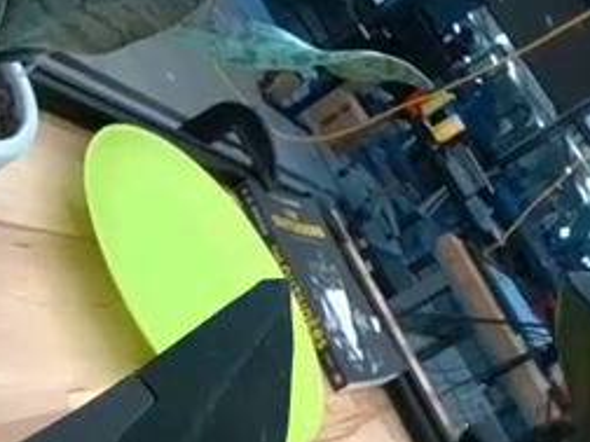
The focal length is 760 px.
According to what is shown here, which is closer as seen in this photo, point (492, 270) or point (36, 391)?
point (36, 391)

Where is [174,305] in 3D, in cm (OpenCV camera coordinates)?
(-7.6, 5.3, 49.6)

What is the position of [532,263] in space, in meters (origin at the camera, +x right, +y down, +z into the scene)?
(1.362, 0.240, 4.265)

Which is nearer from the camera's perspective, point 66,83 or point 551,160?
point 66,83

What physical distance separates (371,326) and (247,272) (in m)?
0.213

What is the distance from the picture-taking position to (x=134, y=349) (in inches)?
16.86

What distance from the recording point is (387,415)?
0.749m

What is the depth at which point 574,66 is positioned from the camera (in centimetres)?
423.7

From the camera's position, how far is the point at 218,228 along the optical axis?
0.624 meters

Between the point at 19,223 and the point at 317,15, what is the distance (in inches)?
182.34

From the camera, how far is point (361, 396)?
0.706 m

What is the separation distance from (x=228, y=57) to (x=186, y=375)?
200mm

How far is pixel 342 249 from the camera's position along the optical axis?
89.0 centimetres

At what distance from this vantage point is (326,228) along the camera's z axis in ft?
2.790

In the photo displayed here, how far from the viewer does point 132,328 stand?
43.7cm

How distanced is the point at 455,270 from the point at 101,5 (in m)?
1.939

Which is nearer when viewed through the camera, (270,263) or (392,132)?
(270,263)

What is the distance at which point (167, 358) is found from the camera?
0.262 ft

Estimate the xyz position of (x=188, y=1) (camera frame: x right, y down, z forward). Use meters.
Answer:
(-0.031, -0.066, 0.226)

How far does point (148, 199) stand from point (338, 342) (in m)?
0.241

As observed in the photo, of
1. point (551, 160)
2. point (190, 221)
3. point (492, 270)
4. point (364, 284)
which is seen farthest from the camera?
point (551, 160)

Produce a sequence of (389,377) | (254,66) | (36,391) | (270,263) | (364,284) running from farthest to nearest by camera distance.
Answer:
(364,284)
(389,377)
(270,263)
(36,391)
(254,66)

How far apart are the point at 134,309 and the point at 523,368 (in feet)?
5.881
